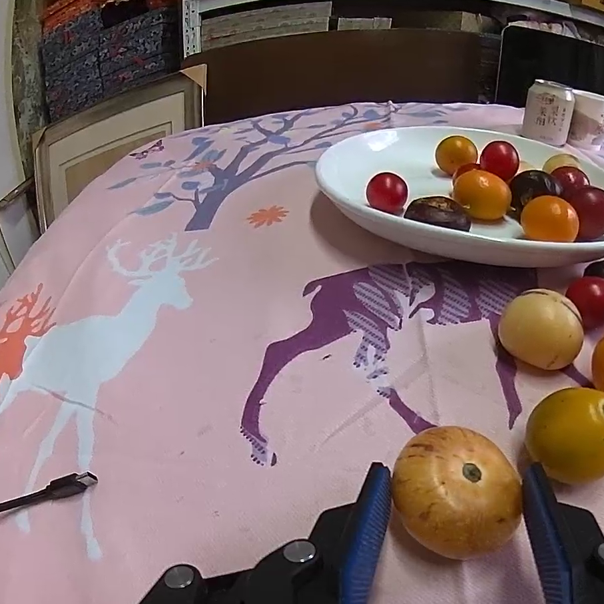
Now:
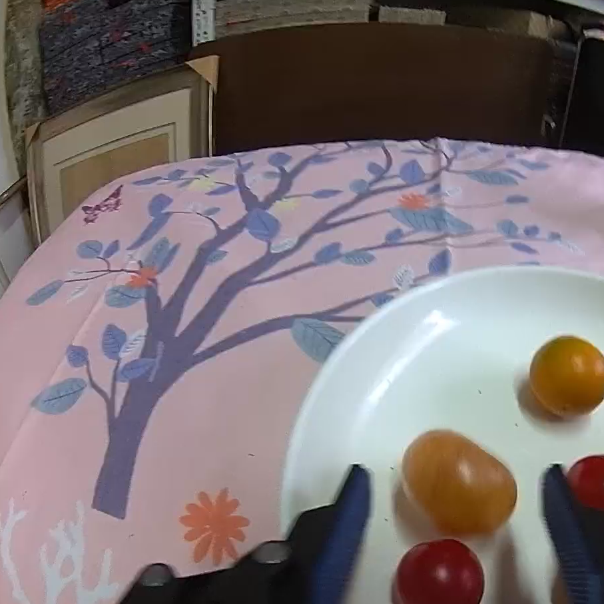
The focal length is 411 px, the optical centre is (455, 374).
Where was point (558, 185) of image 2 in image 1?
[472, 116]
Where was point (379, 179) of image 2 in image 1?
[350, 118]
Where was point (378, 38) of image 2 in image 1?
[336, 43]
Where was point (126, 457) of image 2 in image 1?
[209, 212]
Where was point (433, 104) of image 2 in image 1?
[385, 93]
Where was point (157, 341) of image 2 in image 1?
[222, 179]
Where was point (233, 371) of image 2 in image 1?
[275, 179]
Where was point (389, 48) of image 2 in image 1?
[346, 51]
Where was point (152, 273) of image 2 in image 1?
[209, 162]
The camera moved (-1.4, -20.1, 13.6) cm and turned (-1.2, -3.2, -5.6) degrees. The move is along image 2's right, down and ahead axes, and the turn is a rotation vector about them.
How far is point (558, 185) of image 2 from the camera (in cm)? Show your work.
Same point in image 1: (472, 116)
Lens distortion: too large to triangulate
Depth by eye: about 39.6 cm
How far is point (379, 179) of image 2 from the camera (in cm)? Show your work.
Same point in image 1: (350, 118)
Lens distortion: too large to triangulate
Depth by eye: about 34.7 cm
